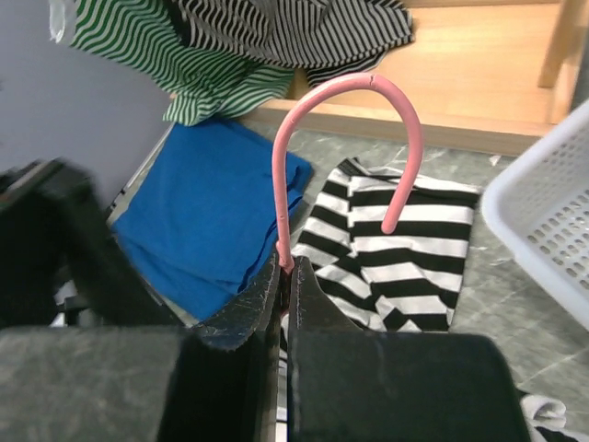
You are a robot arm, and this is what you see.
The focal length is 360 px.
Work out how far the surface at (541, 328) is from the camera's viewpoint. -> 36.8 centimetres.
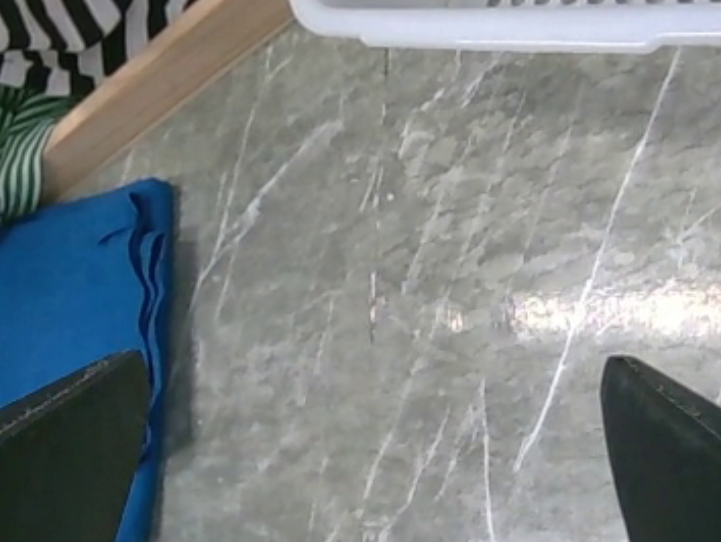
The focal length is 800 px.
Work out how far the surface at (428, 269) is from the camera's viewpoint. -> 44.6 centimetres.
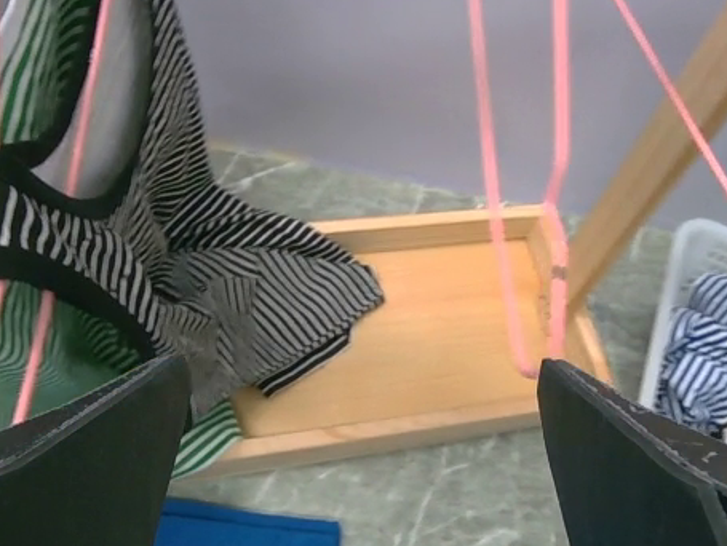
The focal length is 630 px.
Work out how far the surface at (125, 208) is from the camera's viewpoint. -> 37.4 centimetres.
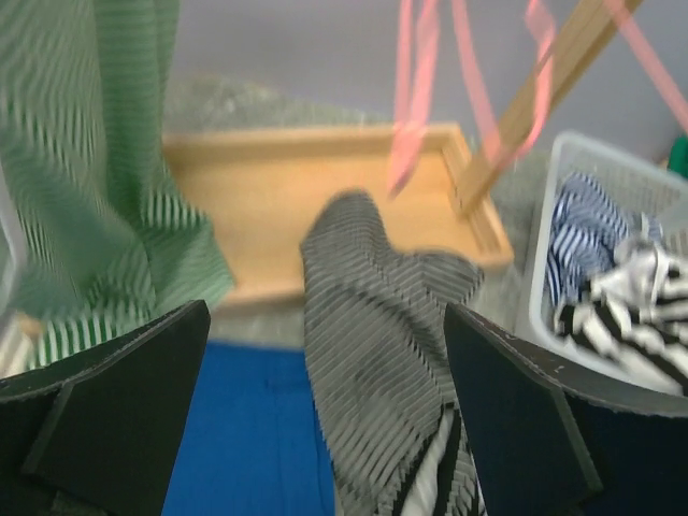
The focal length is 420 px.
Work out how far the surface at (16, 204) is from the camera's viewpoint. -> 21.1 centimetres.
